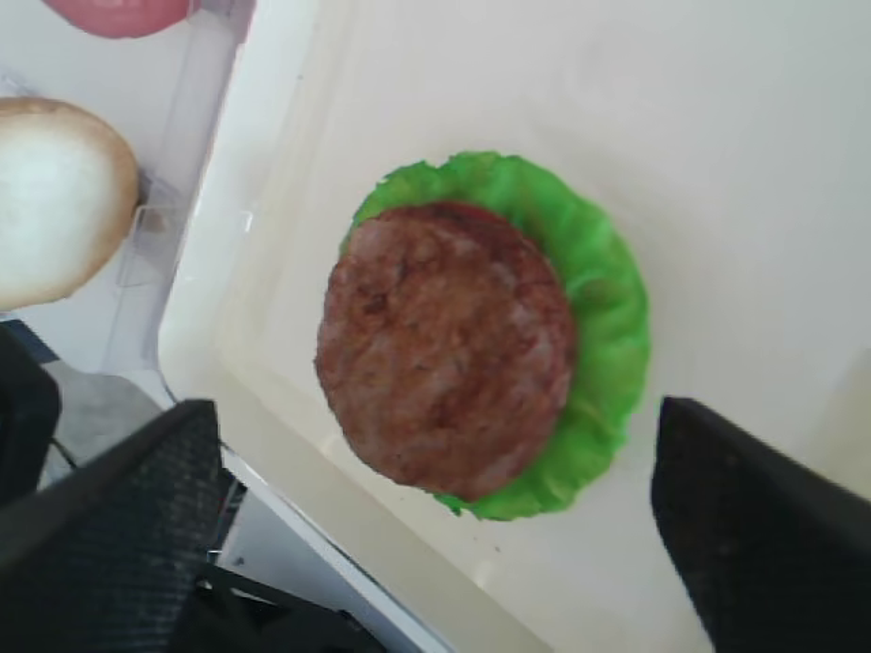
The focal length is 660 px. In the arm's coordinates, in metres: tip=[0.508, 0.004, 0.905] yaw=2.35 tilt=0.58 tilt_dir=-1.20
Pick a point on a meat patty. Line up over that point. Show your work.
Meat patty: at (445, 359)
Spot straight below the gripper: (588, 348)
Error right in the image ≈ -0.030 m
Error up in the image ≈ 0.000 m
Image right, in the arm's axes = (cos(yaw), sin(yaw)) = (cos(2.35), sin(2.35)) = (-0.703, 0.711)
Image up, in the arm's axes = (-sin(yaw), cos(yaw)) = (-0.711, -0.703)
Move = error right · image right + error up · image up = -0.030 · (-0.703, 0.711) + 0.000 · (-0.711, -0.703) = (0.021, -0.021) m
Goal = tip + move = (0.508, 0.004) + (0.021, -0.021) = (0.529, -0.017) m
Length of the move = √(0.021² + (-0.021)²) = 0.030 m
Lined up to begin with (within 0.02 m)? 0.030 ≥ 0.02, so no
